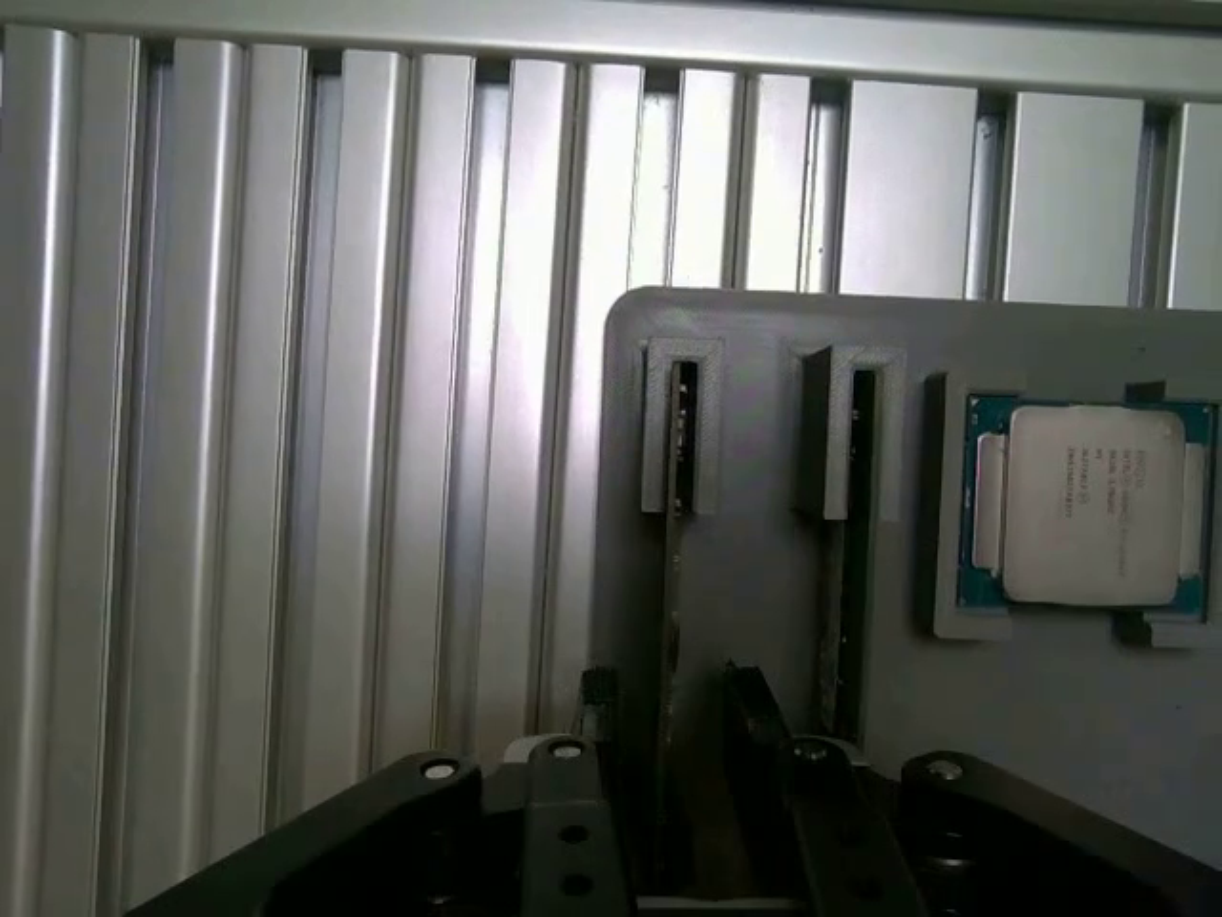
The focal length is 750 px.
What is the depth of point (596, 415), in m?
0.18
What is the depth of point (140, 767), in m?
0.18
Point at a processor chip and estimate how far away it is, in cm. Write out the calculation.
Pixel: (1093, 524)
Edges: (1089, 604), (1098, 405)
Span in pixels = √((1098 - 1089)² + (604 - 405)²) = 199 px
Actual span ≈ 4.2 cm
Distance from the camera = focal length × actual span / span in pixels = 750 × 4.2 / 199 = 15.8 cm
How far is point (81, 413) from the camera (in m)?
0.18
